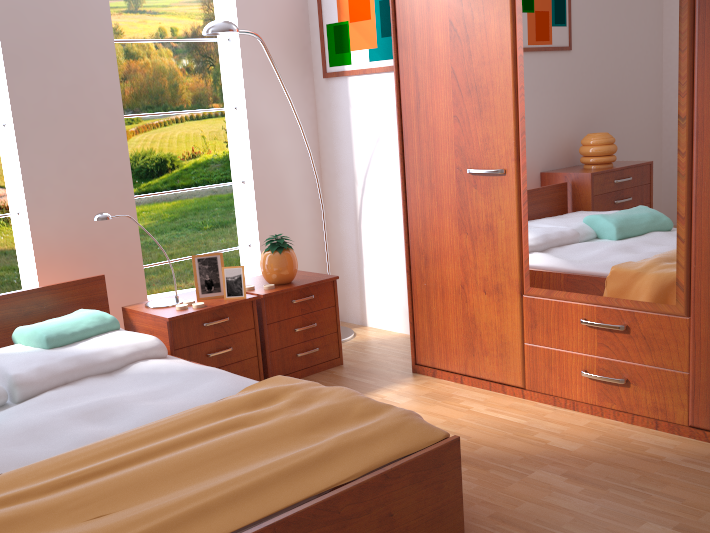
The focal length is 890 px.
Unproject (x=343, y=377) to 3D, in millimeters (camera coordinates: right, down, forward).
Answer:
(-52, 500, 3968)

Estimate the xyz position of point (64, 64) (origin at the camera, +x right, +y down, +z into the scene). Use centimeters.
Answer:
(-125, -87, 386)

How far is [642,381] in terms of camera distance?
3.12 metres

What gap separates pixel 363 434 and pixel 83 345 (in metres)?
1.40

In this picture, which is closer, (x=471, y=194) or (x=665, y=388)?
(x=665, y=388)

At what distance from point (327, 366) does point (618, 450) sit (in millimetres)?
1542

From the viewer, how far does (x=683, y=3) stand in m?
2.78

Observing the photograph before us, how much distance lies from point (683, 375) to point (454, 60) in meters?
1.46

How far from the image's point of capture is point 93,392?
3.02 metres

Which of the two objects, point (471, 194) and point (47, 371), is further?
point (471, 194)

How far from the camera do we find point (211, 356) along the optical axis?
3.64 m

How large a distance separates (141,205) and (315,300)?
8.52 ft

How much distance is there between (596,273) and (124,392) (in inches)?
67.1

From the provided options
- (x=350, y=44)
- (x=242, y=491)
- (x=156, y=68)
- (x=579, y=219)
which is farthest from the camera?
(x=156, y=68)

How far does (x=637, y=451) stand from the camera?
2.94 metres

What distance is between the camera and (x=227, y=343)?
3.71 meters

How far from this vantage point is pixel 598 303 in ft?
10.5

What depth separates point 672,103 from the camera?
286cm

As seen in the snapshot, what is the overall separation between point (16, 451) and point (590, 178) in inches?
81.3

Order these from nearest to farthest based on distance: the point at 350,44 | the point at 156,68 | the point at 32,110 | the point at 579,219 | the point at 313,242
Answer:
the point at 579,219, the point at 32,110, the point at 350,44, the point at 313,242, the point at 156,68

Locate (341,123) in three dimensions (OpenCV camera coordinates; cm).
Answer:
(-7, -75, 471)

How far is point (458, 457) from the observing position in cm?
240
